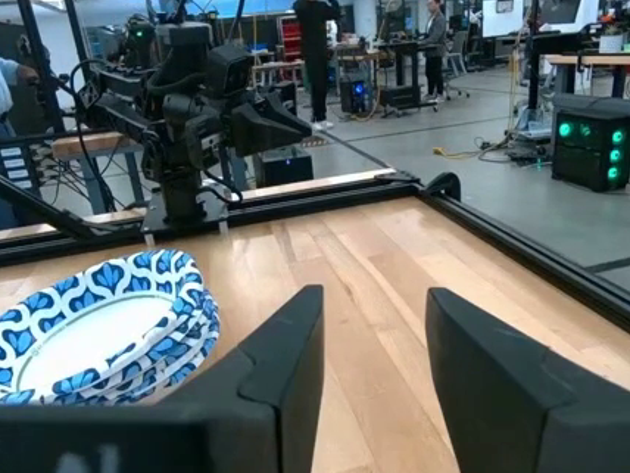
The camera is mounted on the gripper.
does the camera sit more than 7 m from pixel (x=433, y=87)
No.
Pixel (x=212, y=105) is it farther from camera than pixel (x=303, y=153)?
No.
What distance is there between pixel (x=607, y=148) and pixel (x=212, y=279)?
Around 3.2 m.
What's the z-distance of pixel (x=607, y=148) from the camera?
Around 3.0 m.
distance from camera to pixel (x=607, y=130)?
Around 3.0 m.
